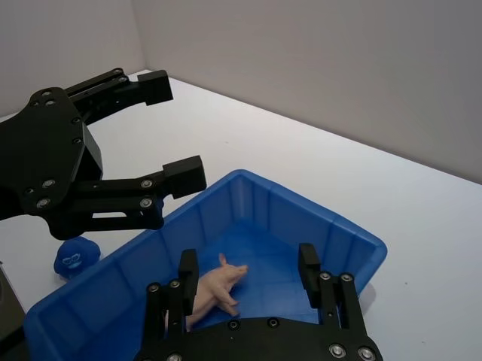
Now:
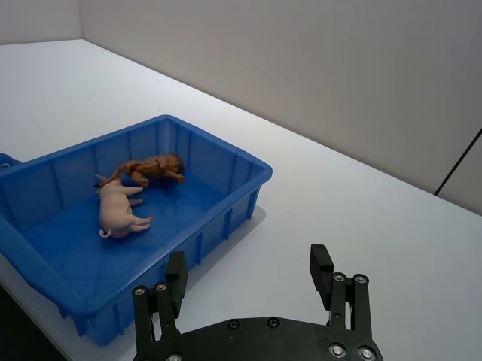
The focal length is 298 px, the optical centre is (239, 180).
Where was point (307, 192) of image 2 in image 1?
[427, 250]
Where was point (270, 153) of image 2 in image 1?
[367, 191]
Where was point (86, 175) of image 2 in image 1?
[157, 262]
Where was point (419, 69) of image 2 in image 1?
out of view
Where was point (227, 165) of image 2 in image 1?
[319, 234]
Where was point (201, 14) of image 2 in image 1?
[265, 28]
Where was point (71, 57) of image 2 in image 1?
hidden
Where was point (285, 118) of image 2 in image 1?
[379, 138]
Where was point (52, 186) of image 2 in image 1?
[122, 284]
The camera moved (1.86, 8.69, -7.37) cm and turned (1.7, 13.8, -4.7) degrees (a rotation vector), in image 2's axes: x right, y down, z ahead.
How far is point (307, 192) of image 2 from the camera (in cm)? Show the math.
In image 1: (427, 250)
Lens distortion: small
With the camera's turn undone = (427, 250) rotated by (-1.7, -13.8, 4.7) degrees = (334, 262)
Shift in y = 262 - 192 = 70 px
Pixels from centre = 262 - 180 = 82 px
Depth = (focal length * move down - pixels from centre * move ahead) / shift = (298 * 8.69 - 82 * (-7.37)) / 70 = (2589.62 - (-604.34)) / 70 = 3193.96 / 70 = 45.6 cm
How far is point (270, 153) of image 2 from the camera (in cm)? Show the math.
In image 1: (367, 191)
Lens distortion: small
With the camera's turn undone = (367, 191) rotated by (-1.7, -13.8, 4.7) degrees = (287, 206)
Shift in y = 206 - 153 = 53 px
Pixels from centre = 206 - 180 = 26 px
Depth = (focal length * move down - pixels from centre * move ahead) / shift = (298 * 8.69 - 26 * (-7.37)) / 53 = (2589.62 - (-191.62)) / 53 = 2781.24 / 53 = 52.5 cm
